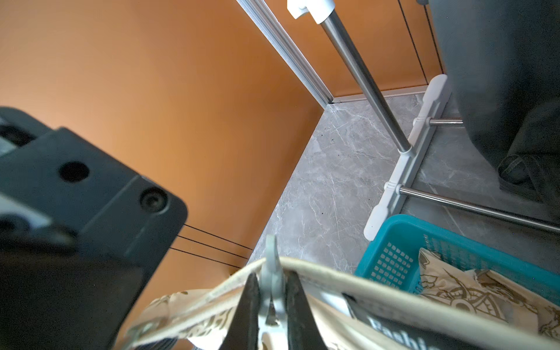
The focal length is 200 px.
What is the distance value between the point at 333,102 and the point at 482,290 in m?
0.637

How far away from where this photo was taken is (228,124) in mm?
612

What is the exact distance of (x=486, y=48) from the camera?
234 mm

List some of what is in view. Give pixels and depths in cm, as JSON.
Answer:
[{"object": "grey plastic clothespin", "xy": [270, 257], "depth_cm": 9.0}]

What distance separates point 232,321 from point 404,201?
46.3 centimetres

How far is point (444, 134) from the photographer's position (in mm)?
429

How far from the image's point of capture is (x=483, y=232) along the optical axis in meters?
0.320

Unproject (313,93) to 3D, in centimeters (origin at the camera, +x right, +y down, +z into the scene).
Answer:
(15.7, -28.3, 77.1)

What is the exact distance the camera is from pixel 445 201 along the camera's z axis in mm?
352

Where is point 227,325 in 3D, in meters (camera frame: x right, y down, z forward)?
(-0.023, 0.071, 0.098)

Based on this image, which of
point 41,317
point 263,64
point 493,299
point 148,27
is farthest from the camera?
point 263,64

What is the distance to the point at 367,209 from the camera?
0.474 meters

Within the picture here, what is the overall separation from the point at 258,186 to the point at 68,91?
525 mm

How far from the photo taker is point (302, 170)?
70.2 cm

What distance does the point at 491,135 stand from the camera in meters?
0.317

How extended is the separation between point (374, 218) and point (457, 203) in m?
0.133

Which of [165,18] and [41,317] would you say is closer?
[41,317]

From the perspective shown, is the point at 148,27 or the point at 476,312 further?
the point at 148,27
